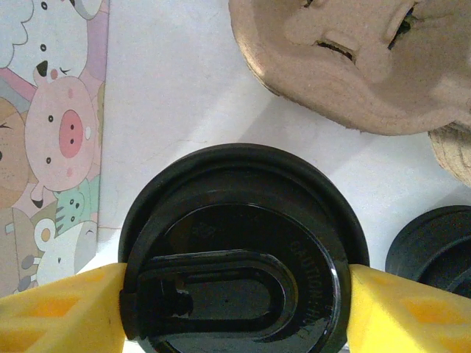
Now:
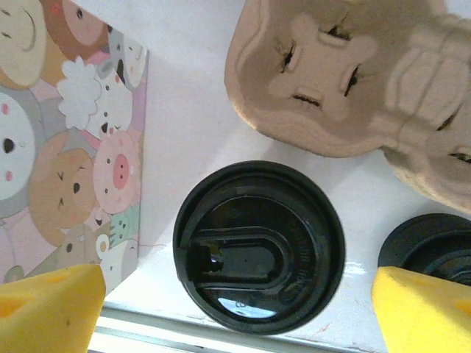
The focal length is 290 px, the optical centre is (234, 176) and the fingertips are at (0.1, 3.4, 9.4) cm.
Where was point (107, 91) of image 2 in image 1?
[45, 11]
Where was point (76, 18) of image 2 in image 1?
out of view
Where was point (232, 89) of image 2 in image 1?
[241, 17]
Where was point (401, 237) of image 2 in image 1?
[417, 237]
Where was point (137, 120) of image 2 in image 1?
[96, 63]
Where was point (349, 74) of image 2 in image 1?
[401, 16]
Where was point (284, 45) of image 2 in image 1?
out of view
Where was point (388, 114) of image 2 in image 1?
[466, 76]
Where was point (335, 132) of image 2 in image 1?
[384, 98]
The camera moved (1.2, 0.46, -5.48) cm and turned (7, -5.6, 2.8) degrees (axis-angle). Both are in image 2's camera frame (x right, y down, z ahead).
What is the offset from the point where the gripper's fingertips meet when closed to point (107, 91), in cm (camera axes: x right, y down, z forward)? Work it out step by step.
Same point in image 1: (45, 11)
Lens distortion: small
Corrected for the turn = (45, 11) rotated by (-7, 5.6, -2.8) degrees = (86, 70)
Disparity in x = 86 - 107 = -21 px
Pixels from centre = 86 - 234 = -148 px
Depth = (focal length × move right - pixels from centre × move ahead) / disparity = (290 × 1.2 - (-148) × (-5.48)) / (-21) = (348 - 811.04) / (-21) = -463.04 / (-21) = 22.0 cm
Right of the camera = (x - centre x) × depth / focal length = (107 - 234) × 22.0 / 290 = -9.6 cm
Down from the camera = (y - centre y) × depth / focal length = (91 - 176) × 22.0 / 290 = -6.4 cm
From the fingertips = (right, down, depth) - fingertips = (-9.6, -6.4, 22.0) - (0.1, 3.4, 9.4) = (-9.7, -9.8, 12.6) cm
Would the fingertips close on that exact spot? no
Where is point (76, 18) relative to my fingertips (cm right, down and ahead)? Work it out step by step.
Same point in image 1: out of view, so can't triangulate
Depth ≈ 17.3 cm
Right of the camera ≈ -9.5 cm
Down from the camera ≈ -9.6 cm
From the fingertips = (right, down, depth) - fingertips = (-9.5, -9.6, 17.3) - (0.1, 3.4, 9.4) = (-9.6, -13.0, 7.9) cm
Would the fingertips close on that exact spot? no
